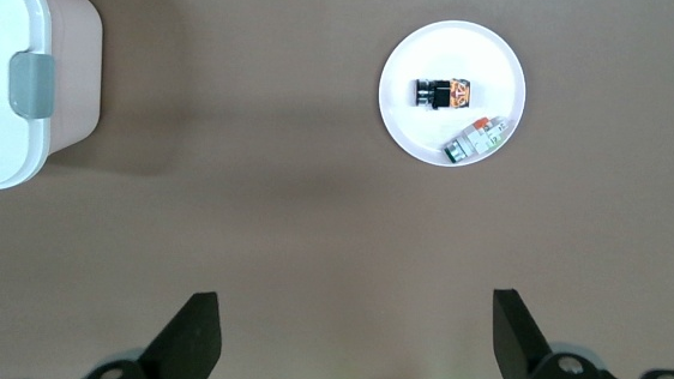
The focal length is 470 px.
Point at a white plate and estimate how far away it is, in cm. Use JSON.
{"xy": [449, 49], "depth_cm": 58.7}
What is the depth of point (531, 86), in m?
0.596
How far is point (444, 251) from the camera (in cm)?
64.3
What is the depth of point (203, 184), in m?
0.631
